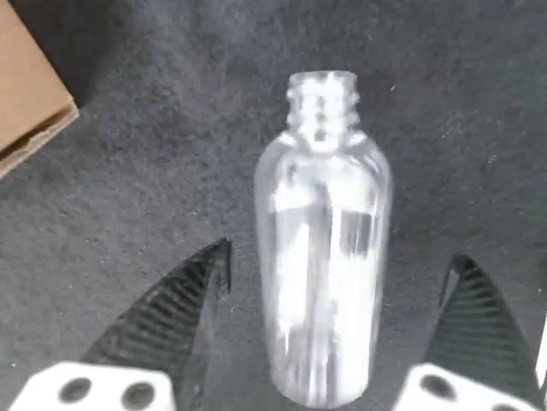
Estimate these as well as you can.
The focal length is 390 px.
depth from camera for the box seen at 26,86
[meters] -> 0.110
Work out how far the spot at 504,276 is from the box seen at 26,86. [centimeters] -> 18.4
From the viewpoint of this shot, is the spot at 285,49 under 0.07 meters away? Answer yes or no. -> No.
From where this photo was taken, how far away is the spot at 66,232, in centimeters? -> 16.9
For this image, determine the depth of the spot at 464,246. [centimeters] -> 15.3
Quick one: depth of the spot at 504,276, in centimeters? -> 16.0
